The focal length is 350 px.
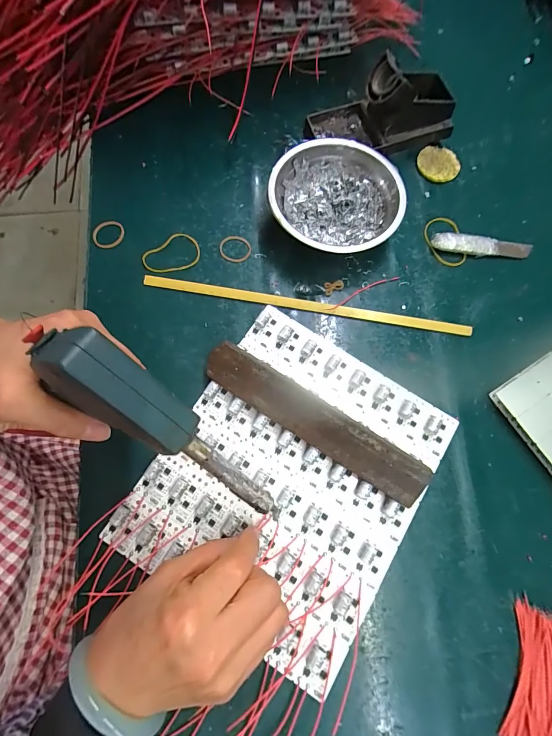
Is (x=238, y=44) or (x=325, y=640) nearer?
(x=325, y=640)

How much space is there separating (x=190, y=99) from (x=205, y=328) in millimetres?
286

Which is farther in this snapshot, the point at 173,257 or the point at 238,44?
the point at 238,44

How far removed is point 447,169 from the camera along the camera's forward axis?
0.384 metres

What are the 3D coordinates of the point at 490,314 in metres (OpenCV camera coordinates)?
(0.212, -0.053, 0.342)

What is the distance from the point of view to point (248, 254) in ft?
1.137

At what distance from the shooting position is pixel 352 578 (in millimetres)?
271

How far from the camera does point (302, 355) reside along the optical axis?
12.52 inches

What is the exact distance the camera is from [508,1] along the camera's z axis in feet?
1.576

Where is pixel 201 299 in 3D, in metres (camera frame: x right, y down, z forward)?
(-0.072, -0.066, 0.332)

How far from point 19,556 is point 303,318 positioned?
28.9 cm

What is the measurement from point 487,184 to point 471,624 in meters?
0.426

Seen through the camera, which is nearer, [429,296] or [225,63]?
[429,296]

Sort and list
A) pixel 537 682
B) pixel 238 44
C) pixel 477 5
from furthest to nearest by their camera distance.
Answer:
pixel 477 5 > pixel 238 44 > pixel 537 682

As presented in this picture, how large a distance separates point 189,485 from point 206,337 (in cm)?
13.0

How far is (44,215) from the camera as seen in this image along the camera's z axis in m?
1.168

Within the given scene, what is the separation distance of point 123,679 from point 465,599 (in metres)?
0.248

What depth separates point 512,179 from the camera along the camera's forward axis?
15.15 inches

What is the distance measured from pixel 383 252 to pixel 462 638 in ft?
1.121

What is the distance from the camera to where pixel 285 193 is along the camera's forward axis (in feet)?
1.143

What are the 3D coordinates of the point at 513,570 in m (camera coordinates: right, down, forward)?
(0.192, 0.164, 0.280)

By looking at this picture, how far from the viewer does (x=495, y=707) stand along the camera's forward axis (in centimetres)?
25.7

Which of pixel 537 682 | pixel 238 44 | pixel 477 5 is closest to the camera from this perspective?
pixel 537 682
